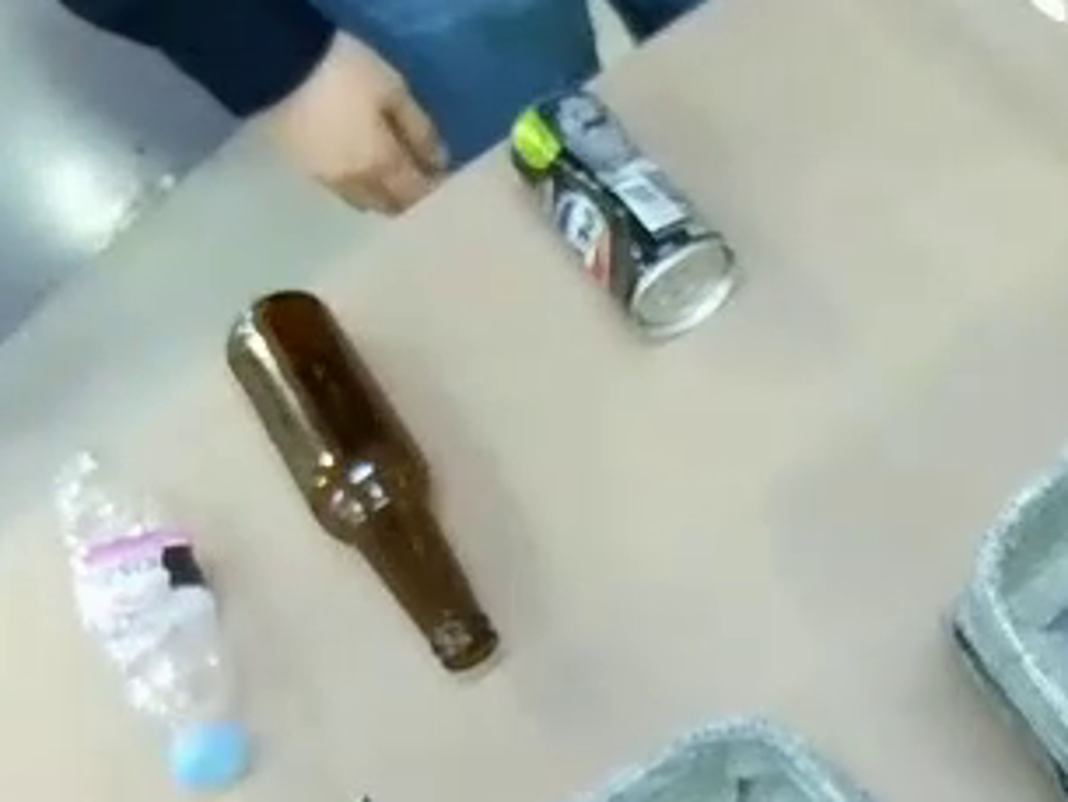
the black can at (625, 218) end-to-end length: 0.12m
depth of the black can at (625, 218): 0.51m
